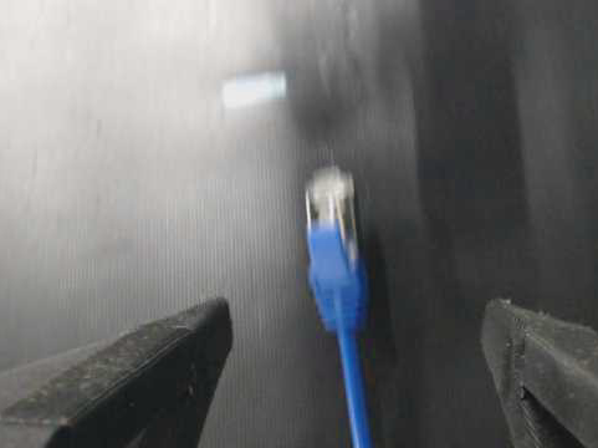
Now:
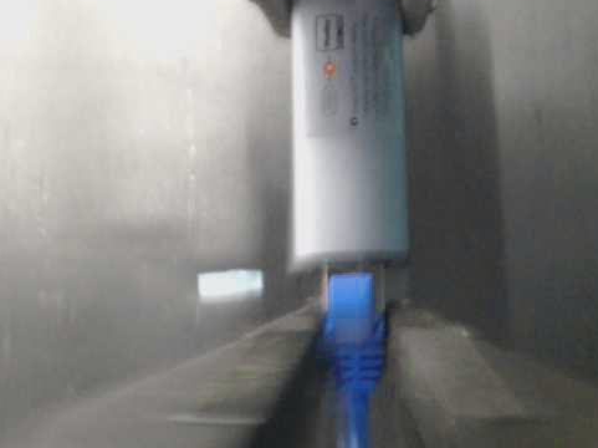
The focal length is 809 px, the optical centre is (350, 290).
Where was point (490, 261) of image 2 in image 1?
[541, 25]
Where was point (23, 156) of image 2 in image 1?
out of view
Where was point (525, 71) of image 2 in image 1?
out of view
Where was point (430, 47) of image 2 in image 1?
out of view
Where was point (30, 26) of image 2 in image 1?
out of view
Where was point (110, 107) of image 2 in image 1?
out of view
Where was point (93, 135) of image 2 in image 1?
out of view
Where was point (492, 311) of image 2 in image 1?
[547, 75]
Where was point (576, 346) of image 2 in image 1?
out of view
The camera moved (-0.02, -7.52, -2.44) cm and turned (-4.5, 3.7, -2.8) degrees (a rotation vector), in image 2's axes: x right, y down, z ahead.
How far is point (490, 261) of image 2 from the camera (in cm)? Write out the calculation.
Match in image 1: (541, 25)
Lens distortion: small
With the camera's turn undone = (541, 25) rotated by (4.5, -3.7, 2.8) degrees = (506, -34)
Parallax in y = -34 - 261 = -295 px
Pixels from centre = -34 - 290 = -324 px
Depth = (focal length * move down - pixels from centre * move ahead) / parallax = (809 * (-7.52) - (-324) * (-2.44)) / (-295) = (-6083.68 - 790.56) / (-295) = -6874.24 / (-295) = 23.3 cm
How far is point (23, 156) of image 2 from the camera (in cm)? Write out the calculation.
Match in image 1: out of view, so can't triangulate
Depth ~ 24.4 cm
